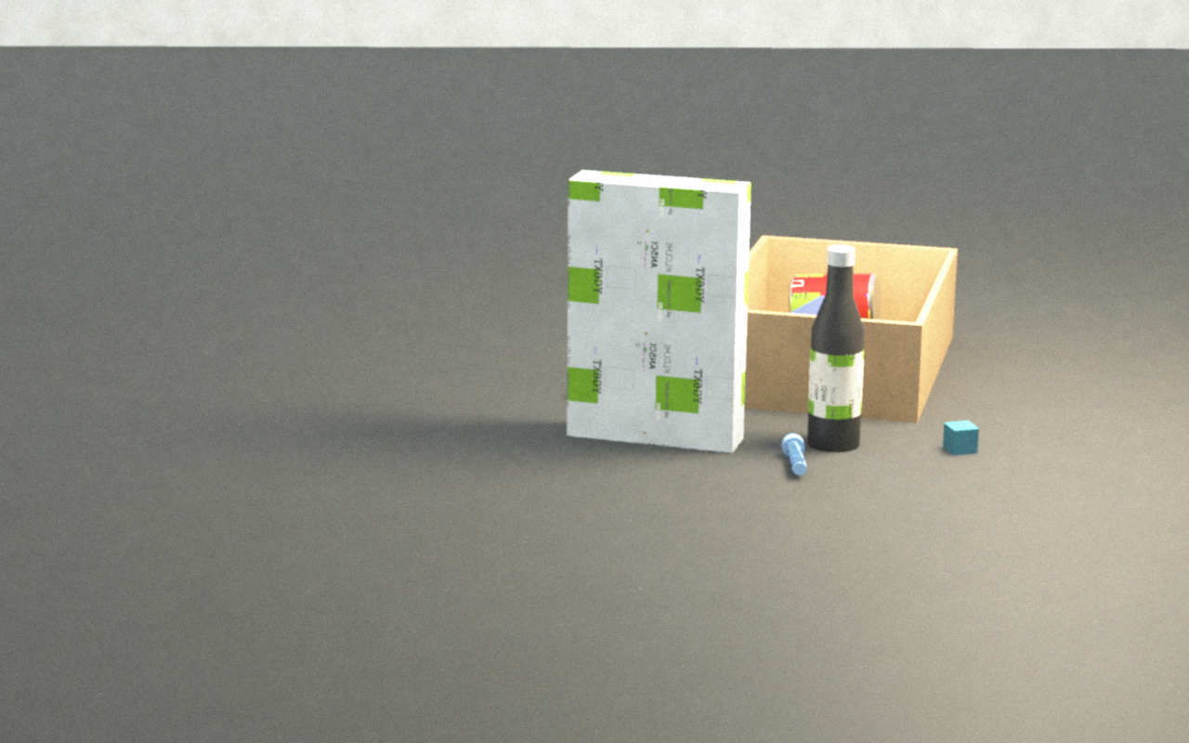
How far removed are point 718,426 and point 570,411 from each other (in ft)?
0.57

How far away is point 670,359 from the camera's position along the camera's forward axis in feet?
8.76

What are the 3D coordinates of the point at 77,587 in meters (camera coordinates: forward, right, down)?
(2.284, -0.499, 0.209)

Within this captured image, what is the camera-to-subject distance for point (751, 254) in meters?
3.07

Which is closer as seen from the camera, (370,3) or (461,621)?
(461,621)

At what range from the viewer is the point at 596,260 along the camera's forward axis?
266.2 cm

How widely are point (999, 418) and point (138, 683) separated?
1.17 m

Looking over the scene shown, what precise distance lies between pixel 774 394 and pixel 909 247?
400mm

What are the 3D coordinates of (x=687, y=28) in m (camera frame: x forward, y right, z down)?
(5.384, 0.213, -0.782)

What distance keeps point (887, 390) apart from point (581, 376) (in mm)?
370

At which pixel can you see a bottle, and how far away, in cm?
[836, 360], 265.4 cm

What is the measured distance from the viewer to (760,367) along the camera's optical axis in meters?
2.82

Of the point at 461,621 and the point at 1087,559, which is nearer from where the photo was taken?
the point at 461,621

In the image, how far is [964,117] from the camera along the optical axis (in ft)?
15.15

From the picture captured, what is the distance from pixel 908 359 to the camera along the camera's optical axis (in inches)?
109.14

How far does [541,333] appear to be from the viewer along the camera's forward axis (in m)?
3.14

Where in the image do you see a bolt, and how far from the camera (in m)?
[794,452], 2.624 m

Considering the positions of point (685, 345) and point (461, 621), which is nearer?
point (461, 621)

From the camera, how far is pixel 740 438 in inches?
106.91
